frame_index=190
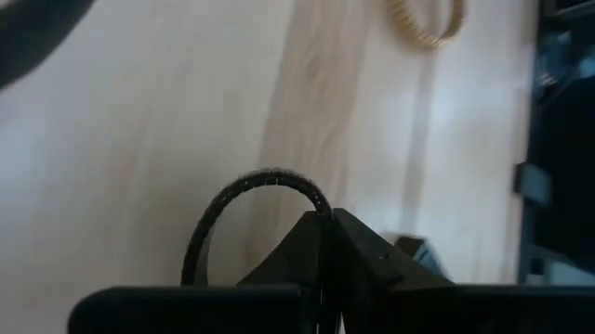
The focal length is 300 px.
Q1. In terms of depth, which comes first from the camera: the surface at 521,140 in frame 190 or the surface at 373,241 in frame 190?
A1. The surface at 373,241 in frame 190.

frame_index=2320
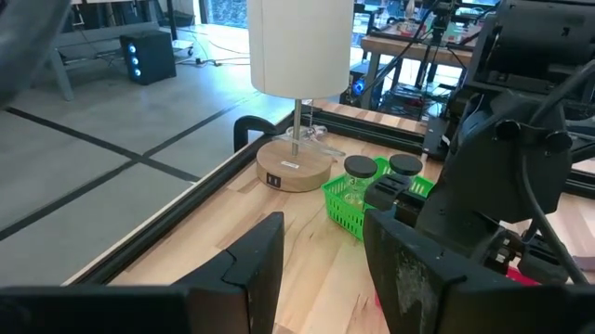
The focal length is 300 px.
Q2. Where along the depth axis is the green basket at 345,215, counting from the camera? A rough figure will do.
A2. It's about 43 centimeters away.

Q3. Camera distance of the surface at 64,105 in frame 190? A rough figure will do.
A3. I'd estimate 10 centimeters.

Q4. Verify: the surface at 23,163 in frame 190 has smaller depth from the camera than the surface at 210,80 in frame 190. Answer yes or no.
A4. Yes

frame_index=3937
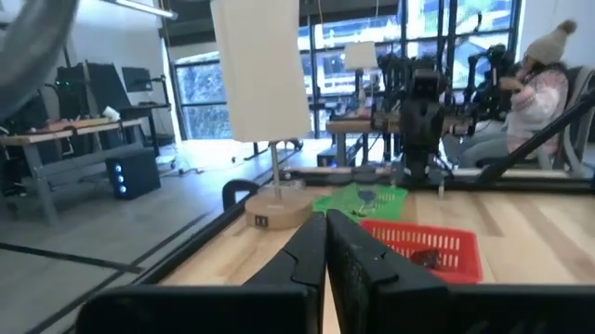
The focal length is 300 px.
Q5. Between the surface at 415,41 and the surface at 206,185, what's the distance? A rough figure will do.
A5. Best guess: 371 centimeters.

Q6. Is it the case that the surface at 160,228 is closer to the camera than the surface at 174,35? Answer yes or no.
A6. Yes

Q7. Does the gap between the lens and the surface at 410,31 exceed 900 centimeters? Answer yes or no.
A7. No

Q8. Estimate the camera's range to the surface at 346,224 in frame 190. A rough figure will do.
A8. It's roughly 9 centimeters from the lens.

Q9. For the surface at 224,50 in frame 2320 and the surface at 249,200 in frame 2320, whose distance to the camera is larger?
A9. That would be the surface at 224,50 in frame 2320.

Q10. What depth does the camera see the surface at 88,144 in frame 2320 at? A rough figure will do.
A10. 223 centimeters, roughly.

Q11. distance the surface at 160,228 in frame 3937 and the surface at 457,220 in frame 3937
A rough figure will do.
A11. Around 262 centimeters.

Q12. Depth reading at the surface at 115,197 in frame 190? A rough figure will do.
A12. Close to 10 centimeters.

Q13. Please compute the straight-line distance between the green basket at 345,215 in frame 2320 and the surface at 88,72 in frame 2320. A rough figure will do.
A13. I get 415 centimeters.

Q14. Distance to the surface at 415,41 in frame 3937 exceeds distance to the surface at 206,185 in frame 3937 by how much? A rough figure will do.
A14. Something like 81 centimeters.

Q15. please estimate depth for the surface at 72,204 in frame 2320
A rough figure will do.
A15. It's about 168 centimeters away.

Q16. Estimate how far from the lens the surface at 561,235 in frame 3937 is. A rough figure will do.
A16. Roughly 47 centimeters from the viewpoint.

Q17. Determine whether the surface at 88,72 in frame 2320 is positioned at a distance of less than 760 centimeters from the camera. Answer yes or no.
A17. Yes

